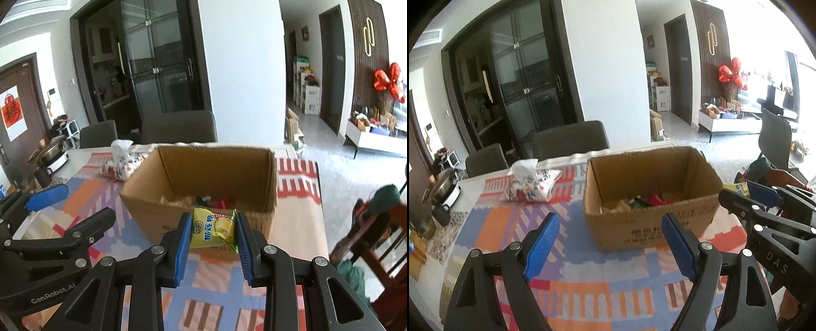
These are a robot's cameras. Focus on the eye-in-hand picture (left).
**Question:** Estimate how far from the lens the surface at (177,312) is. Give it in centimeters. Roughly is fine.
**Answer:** That's 20 cm.

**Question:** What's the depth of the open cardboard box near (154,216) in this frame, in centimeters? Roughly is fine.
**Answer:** 24 cm or so.

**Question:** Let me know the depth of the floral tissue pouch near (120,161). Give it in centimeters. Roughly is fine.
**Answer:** 53 cm from the camera.

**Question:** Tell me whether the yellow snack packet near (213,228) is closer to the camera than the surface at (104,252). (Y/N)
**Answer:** Y

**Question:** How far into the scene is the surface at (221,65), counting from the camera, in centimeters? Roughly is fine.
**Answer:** It's about 114 cm away.

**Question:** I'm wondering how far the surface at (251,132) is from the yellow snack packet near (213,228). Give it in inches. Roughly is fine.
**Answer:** That's roughly 54 in.

